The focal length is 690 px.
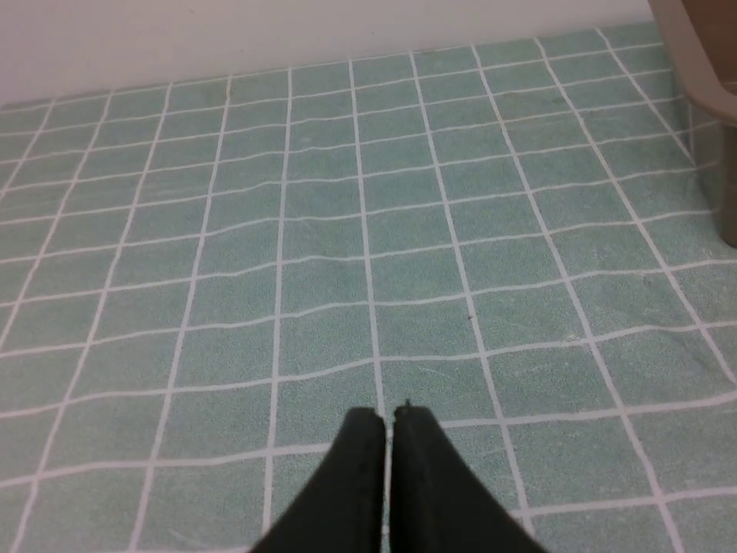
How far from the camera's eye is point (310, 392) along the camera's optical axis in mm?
299

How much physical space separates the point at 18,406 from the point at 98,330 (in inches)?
1.98

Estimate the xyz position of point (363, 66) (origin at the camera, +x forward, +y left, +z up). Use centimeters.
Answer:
(54.3, 0.4, 16.3)

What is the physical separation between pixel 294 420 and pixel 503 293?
0.12 meters

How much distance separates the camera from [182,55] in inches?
21.26

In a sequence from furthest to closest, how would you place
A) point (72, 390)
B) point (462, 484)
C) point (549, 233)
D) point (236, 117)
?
point (236, 117)
point (549, 233)
point (72, 390)
point (462, 484)

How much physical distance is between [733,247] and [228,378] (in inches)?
9.99

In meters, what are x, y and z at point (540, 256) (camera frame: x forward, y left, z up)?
(0.358, -0.088, 0.011)

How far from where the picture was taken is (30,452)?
28.6cm

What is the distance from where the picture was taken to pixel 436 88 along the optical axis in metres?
0.51

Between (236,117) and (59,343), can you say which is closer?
(59,343)

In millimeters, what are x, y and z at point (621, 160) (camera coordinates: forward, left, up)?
(421, -153, 70)

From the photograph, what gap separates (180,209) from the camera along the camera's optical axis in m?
0.42

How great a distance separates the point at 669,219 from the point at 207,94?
339 millimetres

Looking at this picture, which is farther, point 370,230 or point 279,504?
point 370,230

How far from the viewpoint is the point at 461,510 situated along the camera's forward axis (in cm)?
8.1

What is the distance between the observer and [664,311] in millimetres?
321

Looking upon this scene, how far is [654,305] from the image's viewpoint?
324mm

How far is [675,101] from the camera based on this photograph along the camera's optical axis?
0.47 meters

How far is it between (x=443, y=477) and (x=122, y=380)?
0.836 feet

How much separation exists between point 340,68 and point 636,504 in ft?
1.31

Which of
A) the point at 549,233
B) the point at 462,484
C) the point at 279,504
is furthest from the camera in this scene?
the point at 549,233

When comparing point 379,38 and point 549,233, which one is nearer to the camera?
point 549,233
